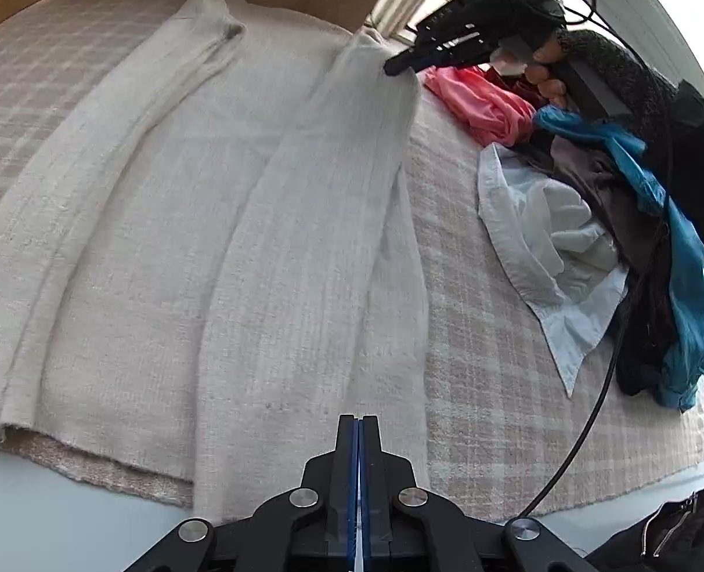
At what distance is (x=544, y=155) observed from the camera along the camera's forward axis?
433 mm

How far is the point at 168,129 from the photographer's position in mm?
220

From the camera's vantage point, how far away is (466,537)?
0.056 m

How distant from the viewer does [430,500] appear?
70 millimetres

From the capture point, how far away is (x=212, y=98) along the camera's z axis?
10.04 inches

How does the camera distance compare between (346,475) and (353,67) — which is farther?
(353,67)

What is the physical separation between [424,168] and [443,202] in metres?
0.044

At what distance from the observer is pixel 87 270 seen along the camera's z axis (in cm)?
15.2

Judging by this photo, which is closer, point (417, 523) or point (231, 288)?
point (417, 523)

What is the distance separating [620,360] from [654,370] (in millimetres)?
65

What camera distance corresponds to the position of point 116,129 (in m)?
0.177

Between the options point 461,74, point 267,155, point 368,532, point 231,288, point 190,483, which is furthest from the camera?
point 461,74

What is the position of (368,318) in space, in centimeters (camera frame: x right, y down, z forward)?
(1.1, 2.0, 22.4)

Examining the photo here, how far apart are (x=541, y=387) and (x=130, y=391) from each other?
30.2cm

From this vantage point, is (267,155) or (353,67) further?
(353,67)

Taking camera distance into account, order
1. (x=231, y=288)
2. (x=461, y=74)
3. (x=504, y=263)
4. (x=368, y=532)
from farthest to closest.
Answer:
1. (x=461, y=74)
2. (x=504, y=263)
3. (x=231, y=288)
4. (x=368, y=532)

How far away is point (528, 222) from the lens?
0.314m

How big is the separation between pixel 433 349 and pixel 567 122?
0.406 m

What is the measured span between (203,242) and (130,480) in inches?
5.22

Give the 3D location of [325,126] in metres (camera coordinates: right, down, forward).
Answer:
(-0.023, -0.139, 0.288)

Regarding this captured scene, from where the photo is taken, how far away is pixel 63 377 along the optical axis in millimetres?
124

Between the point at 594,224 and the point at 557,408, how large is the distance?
21.0cm

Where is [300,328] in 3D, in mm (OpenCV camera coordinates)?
(-28, 22, 188)
